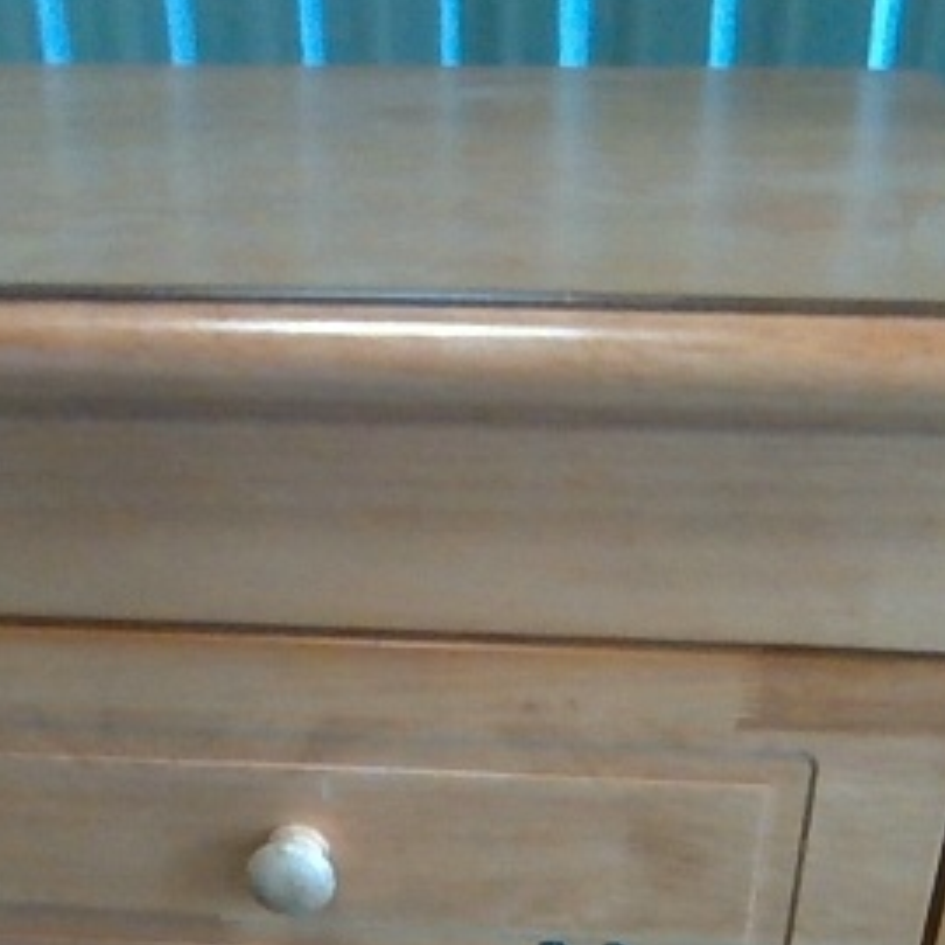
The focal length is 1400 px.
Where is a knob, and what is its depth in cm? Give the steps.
Pixel: (288, 873)
Opposite edges: (292, 824), (292, 915)
Span in pixels = 915 - 824 = 91 px
Physical span ≈ 2.6 cm
Distance = focal length × physical span / span in pixels = 1400 × 2.6 / 91 = 40.0 cm
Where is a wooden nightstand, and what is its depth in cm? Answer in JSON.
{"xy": [159, 568], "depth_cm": 36.3}
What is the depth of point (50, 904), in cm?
43.1
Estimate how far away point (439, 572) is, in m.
0.356
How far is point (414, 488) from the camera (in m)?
0.343
